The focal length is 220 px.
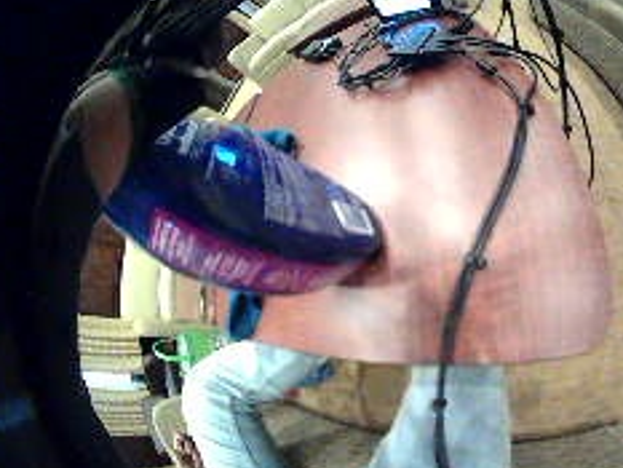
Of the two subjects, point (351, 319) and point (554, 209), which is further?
point (351, 319)

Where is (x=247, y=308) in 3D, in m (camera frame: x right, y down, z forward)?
(-0.108, 0.114, 0.333)

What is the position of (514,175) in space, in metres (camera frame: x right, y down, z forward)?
(0.156, -0.053, 0.117)

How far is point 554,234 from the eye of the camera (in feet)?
0.290

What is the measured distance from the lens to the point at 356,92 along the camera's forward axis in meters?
0.293

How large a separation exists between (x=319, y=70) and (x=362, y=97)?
0.720 ft

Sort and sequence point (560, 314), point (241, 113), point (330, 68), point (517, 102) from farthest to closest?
1. point (241, 113)
2. point (330, 68)
3. point (517, 102)
4. point (560, 314)

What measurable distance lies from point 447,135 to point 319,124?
21.8 cm

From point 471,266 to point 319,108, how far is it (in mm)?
352

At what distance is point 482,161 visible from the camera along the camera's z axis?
0.143 metres

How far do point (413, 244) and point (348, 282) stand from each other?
0.251ft

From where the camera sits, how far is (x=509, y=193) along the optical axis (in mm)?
122

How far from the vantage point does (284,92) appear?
503mm

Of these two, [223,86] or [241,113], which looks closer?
[241,113]

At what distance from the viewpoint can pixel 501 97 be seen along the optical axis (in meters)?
0.133

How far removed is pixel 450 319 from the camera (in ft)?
0.433

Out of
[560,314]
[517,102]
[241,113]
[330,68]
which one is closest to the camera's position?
[560,314]

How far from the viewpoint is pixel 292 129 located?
15.69 inches

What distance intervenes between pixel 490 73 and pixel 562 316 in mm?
253

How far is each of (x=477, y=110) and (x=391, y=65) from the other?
0.425 ft

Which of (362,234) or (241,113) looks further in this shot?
(241,113)

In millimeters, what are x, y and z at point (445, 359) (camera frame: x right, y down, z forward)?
(92, 93, 120)

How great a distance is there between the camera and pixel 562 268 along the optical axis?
0.259ft
